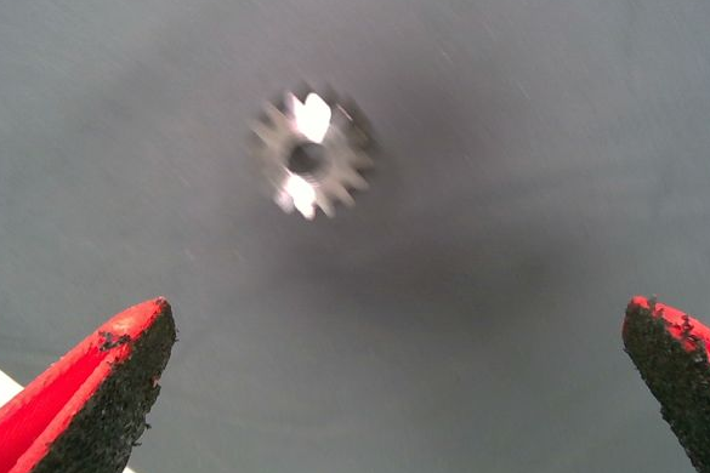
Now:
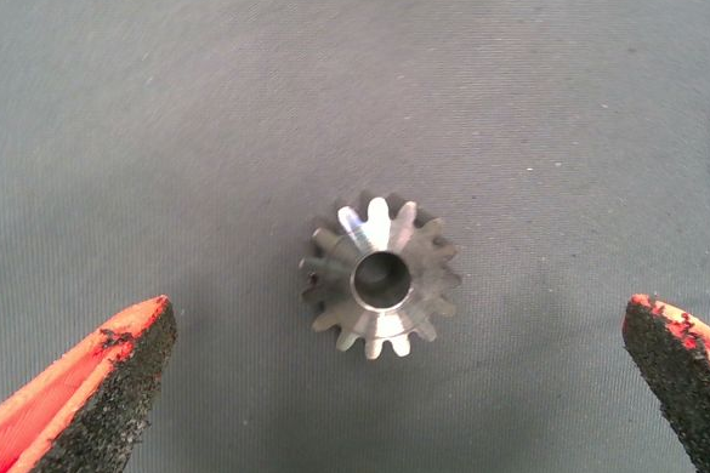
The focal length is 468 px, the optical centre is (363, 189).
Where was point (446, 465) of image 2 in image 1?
[392, 285]
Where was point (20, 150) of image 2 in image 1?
[47, 67]
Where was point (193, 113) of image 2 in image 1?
[160, 28]
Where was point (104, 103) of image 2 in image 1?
[95, 26]
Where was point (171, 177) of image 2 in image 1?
[155, 81]
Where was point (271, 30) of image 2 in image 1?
out of view
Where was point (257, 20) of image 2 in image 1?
out of view
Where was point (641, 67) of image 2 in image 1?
out of view
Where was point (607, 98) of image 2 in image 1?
out of view
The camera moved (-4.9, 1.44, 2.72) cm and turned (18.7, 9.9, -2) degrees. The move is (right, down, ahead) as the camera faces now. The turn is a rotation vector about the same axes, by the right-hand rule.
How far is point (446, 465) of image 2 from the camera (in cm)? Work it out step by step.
In image 1: (392, 285)
Lens distortion: small
Without the rotation = (392, 285) rotated by (-18.7, -9.9, 2) degrees = (302, 463)
Parallax in x = 302 - 446 = -144 px
Pixels from centre = 302 - 363 = -61 px
Depth = (focal length · move right - pixels from centre · move ahead) / parallax = (468 · (-4.9) - (-61) · 2.72) / (-144) = (-2293.2 - (-165.92)) / (-144) = -2127.28 / (-144) = 14.8 cm
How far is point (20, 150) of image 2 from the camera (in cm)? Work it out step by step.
In image 1: (47, 67)
Lens distortion: small
Without the rotation = (47, 67) rotated by (-18.7, -9.9, 2) degrees = (-70, 203)
Parallax in x = -70 - 20 = -90 px
Pixels from centre = -70 - 363 = -433 px
Depth = (focal length · move right - pixels from centre · move ahead) / parallax = (468 · (-4.9) - (-433) · 2.72) / (-90) = (-2293.2 - (-1177.76)) / (-90) = -1115.44 / (-90) = 12.4 cm
